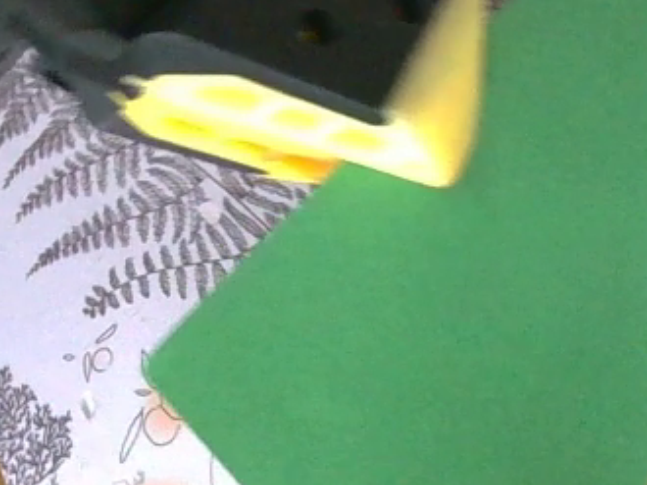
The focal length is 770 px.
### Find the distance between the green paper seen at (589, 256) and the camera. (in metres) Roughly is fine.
0.14

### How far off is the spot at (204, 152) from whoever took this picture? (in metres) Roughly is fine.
0.14

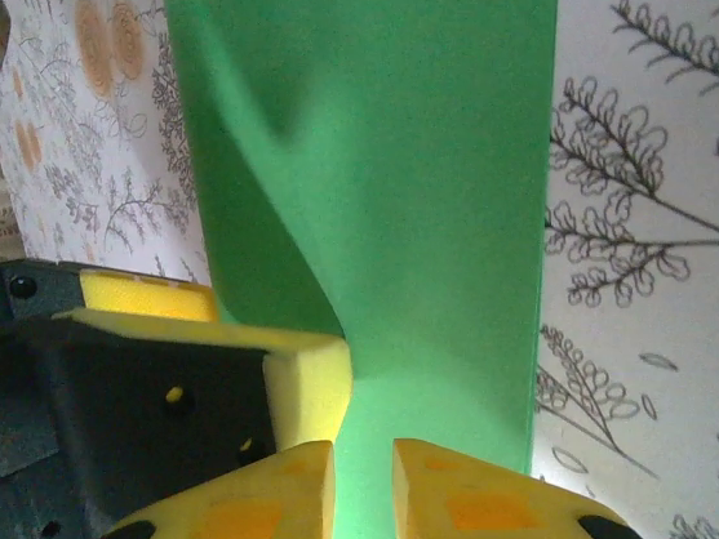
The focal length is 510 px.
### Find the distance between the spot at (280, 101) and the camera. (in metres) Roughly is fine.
0.13

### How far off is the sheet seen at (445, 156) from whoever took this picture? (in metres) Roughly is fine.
0.09

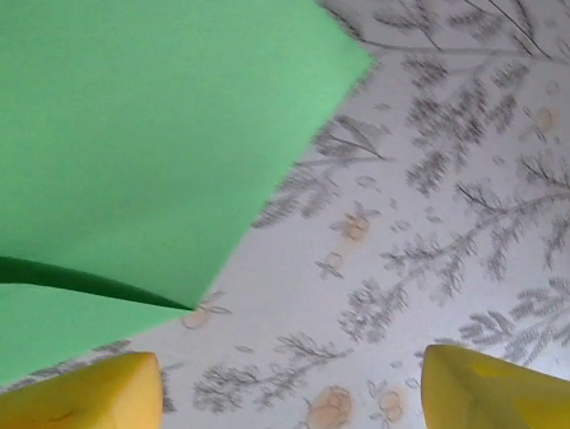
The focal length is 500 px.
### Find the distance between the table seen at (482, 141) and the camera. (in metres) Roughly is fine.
0.20

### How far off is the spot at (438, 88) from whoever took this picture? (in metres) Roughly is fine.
0.18

